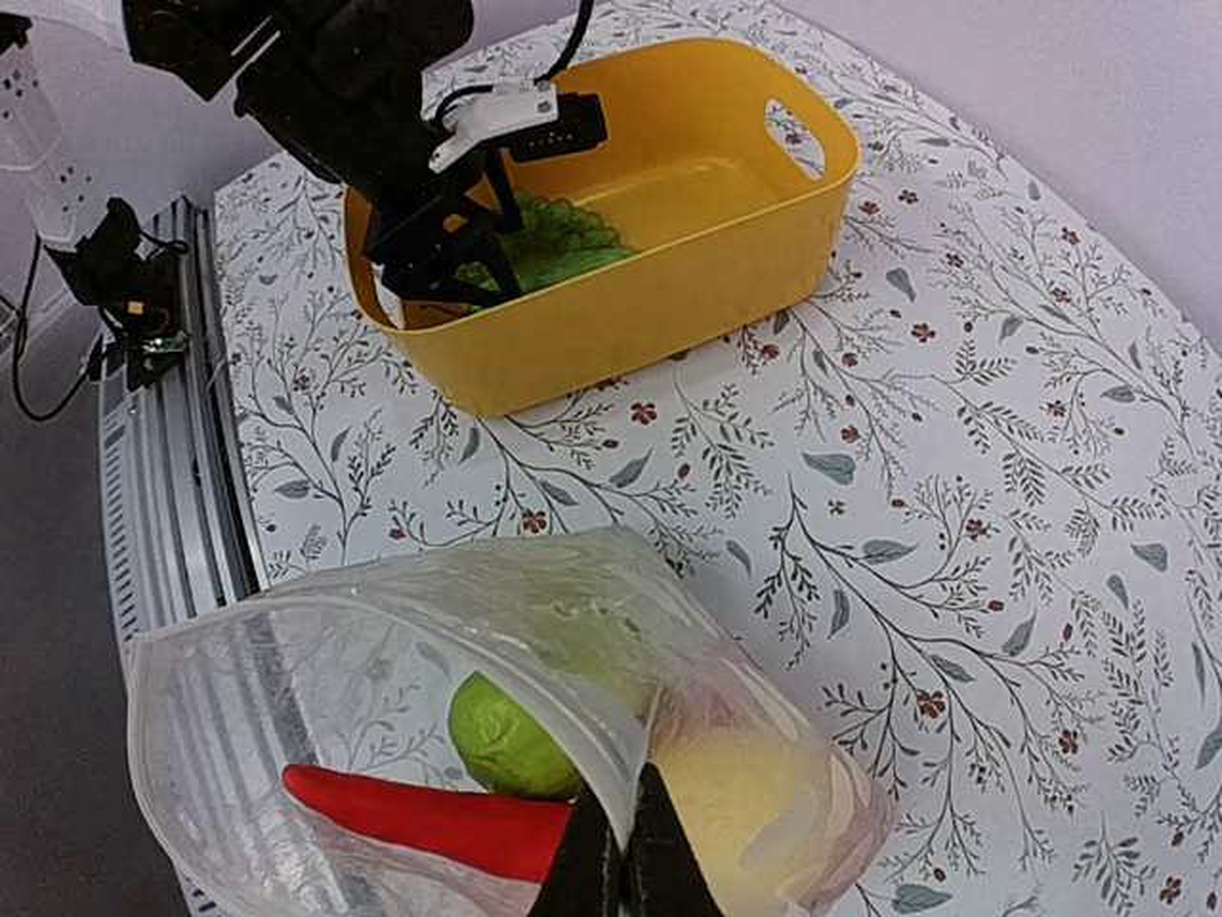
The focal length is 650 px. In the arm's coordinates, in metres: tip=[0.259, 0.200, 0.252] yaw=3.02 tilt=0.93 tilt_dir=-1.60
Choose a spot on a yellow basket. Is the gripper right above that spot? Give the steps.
Yellow basket: pixel (732, 228)
Going straight down, the gripper lands at: (685, 773)
Error right in the picture ≈ 0.047 m
Error up in the picture ≈ 0.253 m
Picture right, in the arm's axes = (cos(yaw), sin(yaw)) = (cos(3.02), sin(3.02)) = (-0.993, 0.121)
Picture up, in the arm's axes = (-sin(yaw), cos(yaw)) = (-0.121, -0.993)
Move = error right × picture right + error up × picture up = 0.047 × (-0.993, 0.121) + 0.253 × (-0.121, -0.993) = (-0.077, -0.246) m
New position = tip + move = (0.259, 0.200) + (-0.077, -0.246) = (0.182, -0.046) m
Length of the move = √((-0.077)² + (-0.246)²) = 0.258 m
Lined up (within 0.02 m)? 0.258 ≥ 0.02, so no
